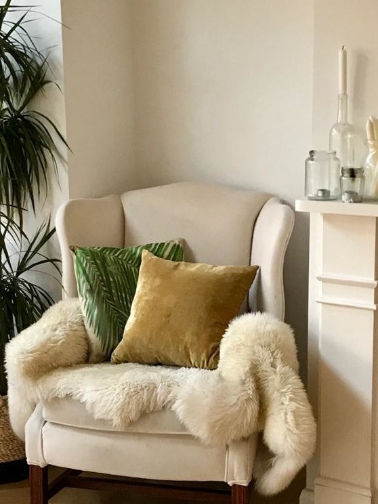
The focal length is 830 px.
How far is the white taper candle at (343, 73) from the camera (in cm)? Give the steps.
Opposite edges: (342, 46), (342, 94)
Physical span ≈ 14.2 cm
Apparent span = 94 − 46 = 48 px
Depth = focal length × physical span / apparent span = 830 × 14.2 / 48 = 245.5 cm
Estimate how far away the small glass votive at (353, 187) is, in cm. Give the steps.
Opposite edges: (351, 167), (351, 202)
Physical span ≈ 10.4 cm
Apparent span = 202 − 167 = 35 px
Depth = focal length × physical span / apparent span = 830 × 10.4 / 35 = 246.6 cm
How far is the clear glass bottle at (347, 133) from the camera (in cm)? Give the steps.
Opposite edges: (345, 93), (345, 166)
Physical span ≈ 22.1 cm
Apparent span = 166 − 93 = 73 px
Depth = focal length × physical span / apparent span = 830 × 22.1 / 73 = 251.3 cm
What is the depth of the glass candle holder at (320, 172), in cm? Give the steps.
Opposite edges: (322, 150), (322, 200)
Physical span ≈ 15.1 cm
Apparent span = 200 − 150 = 50 px
Depth = focal length × physical span / apparent span = 830 × 15.1 / 50 = 250.7 cm
